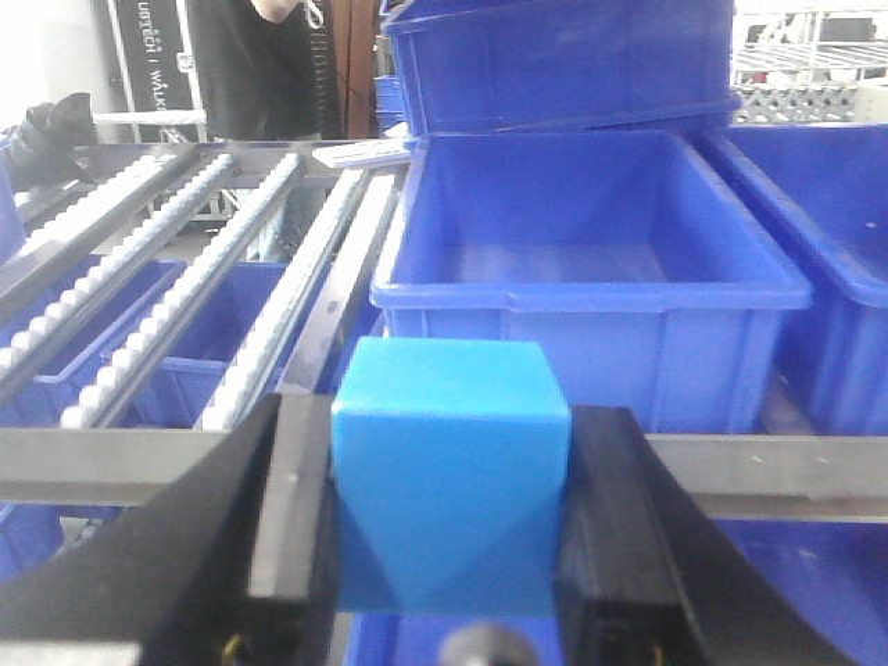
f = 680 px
**Question:** Is the blue block more than 8 centimeters wide, edge to edge? Answer yes or no.
**Answer:** No

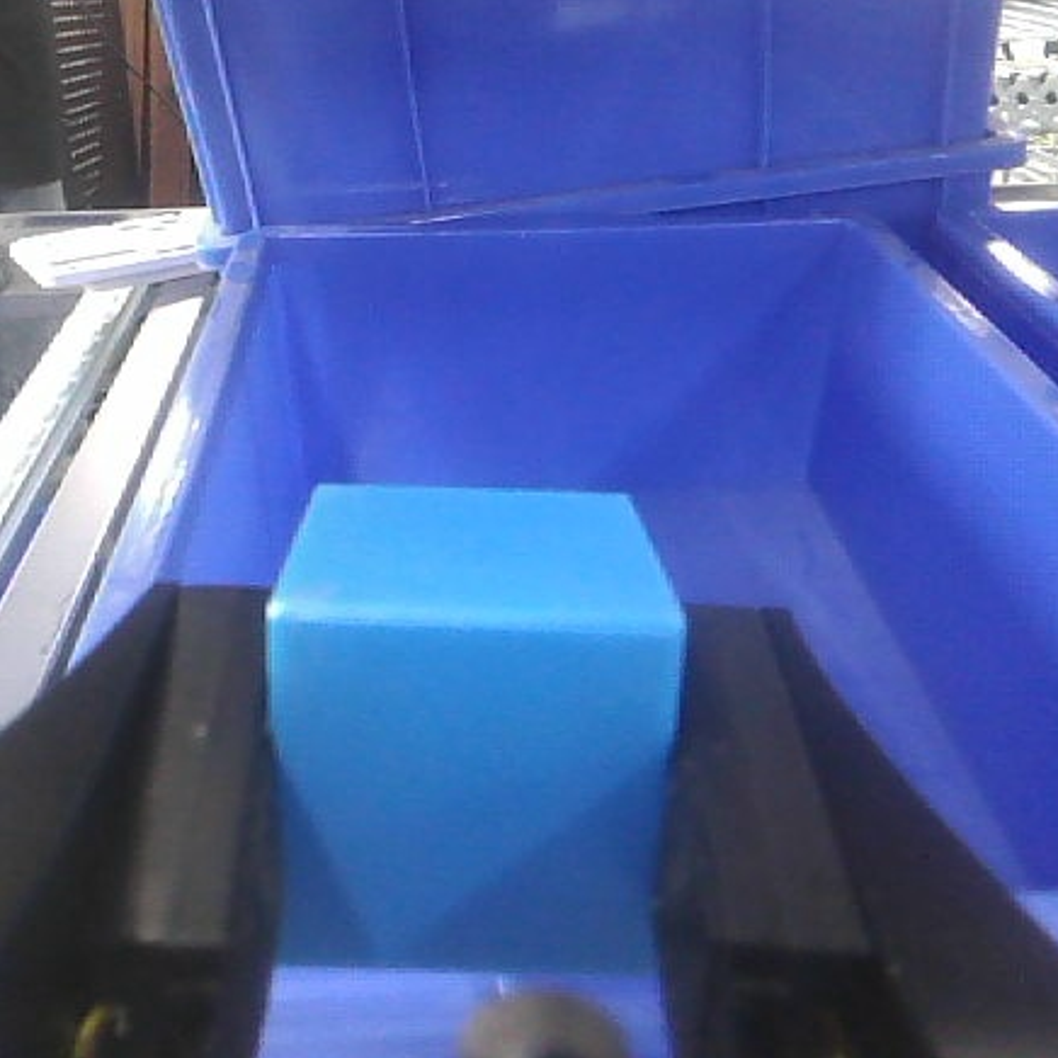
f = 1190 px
**Question:** Is the small light-blue cube block more than 2 centimeters wide, edge to edge? Answer yes or no.
**Answer:** Yes

